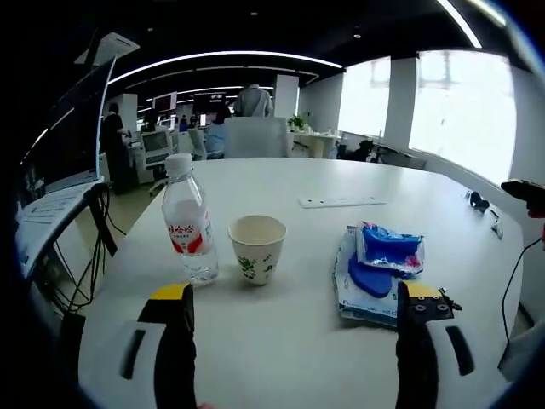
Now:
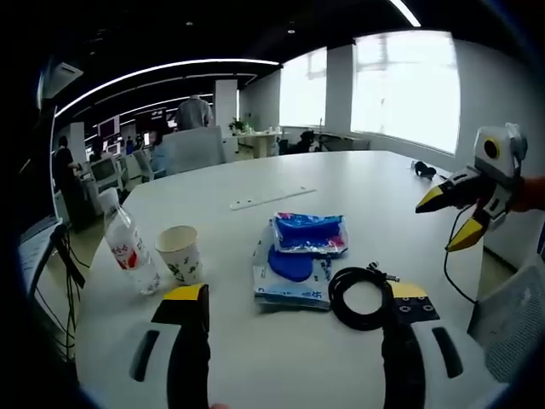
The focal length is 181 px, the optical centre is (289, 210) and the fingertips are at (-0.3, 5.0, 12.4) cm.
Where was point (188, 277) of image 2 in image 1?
[260, 275]
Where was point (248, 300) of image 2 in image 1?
[327, 311]
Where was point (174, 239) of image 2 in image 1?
[256, 231]
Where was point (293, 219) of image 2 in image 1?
[375, 230]
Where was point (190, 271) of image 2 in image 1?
[266, 269]
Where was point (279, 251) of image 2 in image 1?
[362, 263]
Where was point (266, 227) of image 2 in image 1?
[345, 234]
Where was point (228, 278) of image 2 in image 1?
[305, 283]
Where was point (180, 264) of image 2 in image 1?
[258, 260]
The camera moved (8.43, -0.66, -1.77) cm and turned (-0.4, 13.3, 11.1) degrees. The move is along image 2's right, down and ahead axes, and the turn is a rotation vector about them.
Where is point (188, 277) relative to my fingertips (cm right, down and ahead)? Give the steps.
In image 1: (260, 275)
Lens distortion: too large to triangulate
Depth ≈ 23.3 cm
Right of the camera ≈ -15.6 cm
Down from the camera ≈ 10.4 cm
From the fingertips = (right, down, depth) - fingertips = (-15.6, 10.4, 23.3) - (-0.3, 5.0, 12.4) = (-15.3, 5.4, 10.9) cm
Between the fingers? no
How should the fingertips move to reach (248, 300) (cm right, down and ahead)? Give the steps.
In image 1: (327, 311)
Lens distortion: too large to triangulate
Depth ≈ 23.4 cm
Right of the camera ≈ -6.0 cm
Down from the camera ≈ 13.1 cm
From the fingertips = (right, down, depth) - fingertips = (-6.0, 13.1, 23.4) - (-0.3, 5.0, 12.4) = (-5.7, 8.1, 11.0) cm
Between the fingers? no
